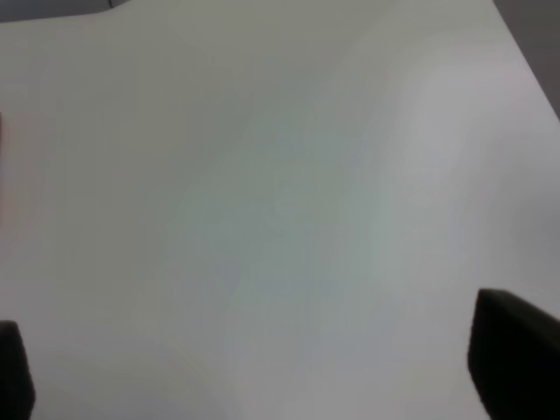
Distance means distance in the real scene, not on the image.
What's the as-the-crow-flies distance from point [326, 355] to point [367, 114]?
Answer: 9.4 inches
What's the as-the-crow-flies distance from point [375, 207] to point [37, 263]?
Answer: 10.7 inches
What's the as-the-crow-flies distance from point [423, 352] to point [276, 389]?
Answer: 4.1 inches
Which is closest to the camera between point [423, 352] and point [367, 114]?
Answer: point [423, 352]
Is point [161, 45] nearer to the point the photo was taken from than point [326, 355]? Yes or no?
Answer: no
